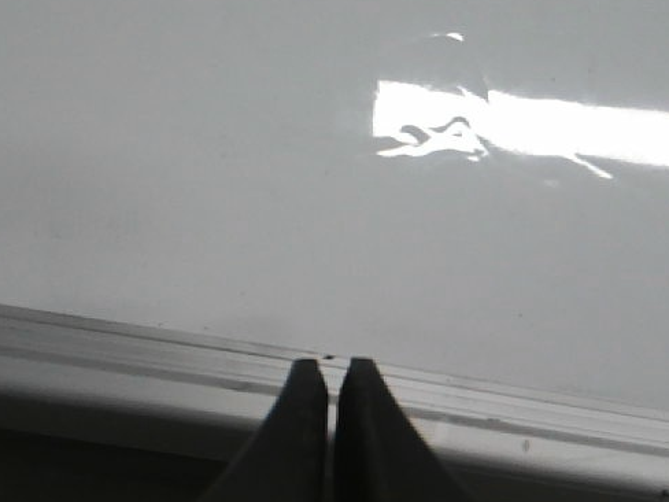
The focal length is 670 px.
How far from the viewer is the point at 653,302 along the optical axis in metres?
0.17

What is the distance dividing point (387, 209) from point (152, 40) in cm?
7.6

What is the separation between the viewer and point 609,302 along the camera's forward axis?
171 millimetres

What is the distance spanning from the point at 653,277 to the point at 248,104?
11.3 centimetres

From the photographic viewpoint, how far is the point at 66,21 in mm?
174

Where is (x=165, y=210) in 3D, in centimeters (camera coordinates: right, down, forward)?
(-4.2, -1.0, 16.8)

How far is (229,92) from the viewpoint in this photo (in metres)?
0.18

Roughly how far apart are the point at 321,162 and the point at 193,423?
70 mm

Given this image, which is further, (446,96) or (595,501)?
(446,96)

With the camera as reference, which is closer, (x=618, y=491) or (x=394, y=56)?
(x=618, y=491)

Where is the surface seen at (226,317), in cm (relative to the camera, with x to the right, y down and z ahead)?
(-2.6, 1.6, 16.3)

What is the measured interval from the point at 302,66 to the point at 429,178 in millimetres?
45

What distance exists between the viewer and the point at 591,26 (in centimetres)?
18.4

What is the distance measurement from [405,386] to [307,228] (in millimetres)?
45

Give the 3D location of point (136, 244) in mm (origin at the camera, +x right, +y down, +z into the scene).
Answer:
(-48, -2, 166)

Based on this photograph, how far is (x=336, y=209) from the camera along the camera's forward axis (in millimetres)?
172

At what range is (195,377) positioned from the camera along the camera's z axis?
15.3cm

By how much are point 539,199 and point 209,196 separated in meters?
0.09

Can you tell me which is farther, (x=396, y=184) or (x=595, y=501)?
(x=396, y=184)

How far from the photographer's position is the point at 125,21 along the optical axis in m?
0.18

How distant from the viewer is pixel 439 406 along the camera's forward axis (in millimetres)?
158
